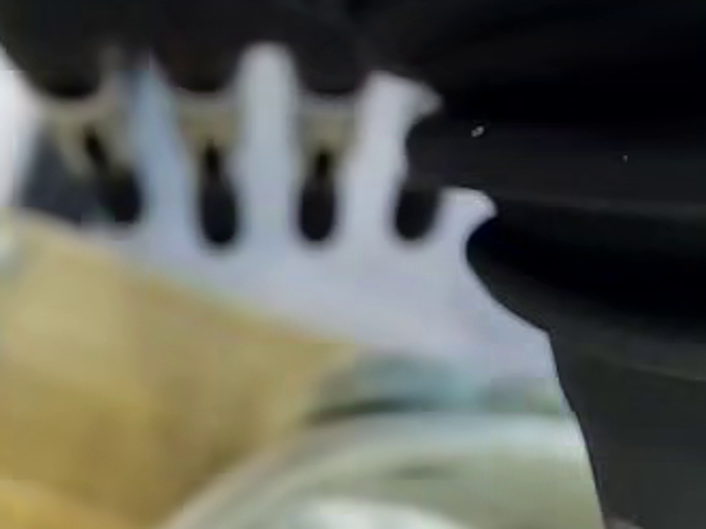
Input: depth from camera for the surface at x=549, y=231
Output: 0.081 meters
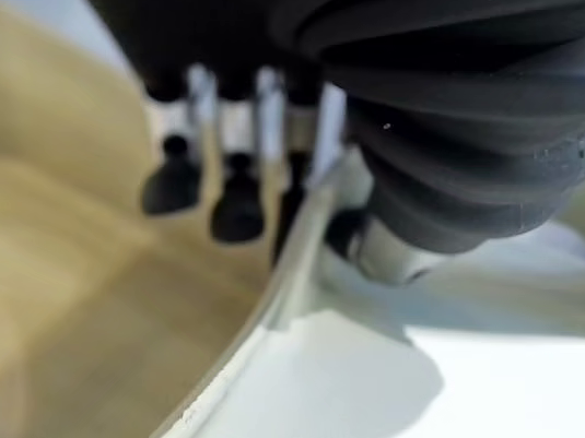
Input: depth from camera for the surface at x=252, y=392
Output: 0.108 meters
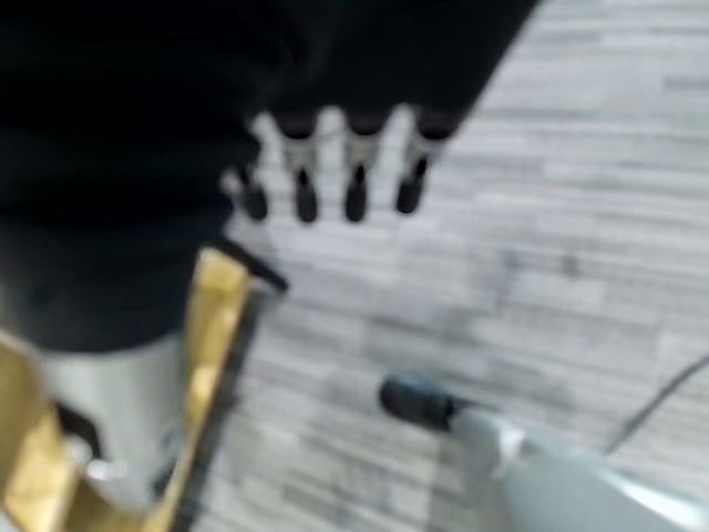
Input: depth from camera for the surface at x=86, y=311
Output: 0.085 meters
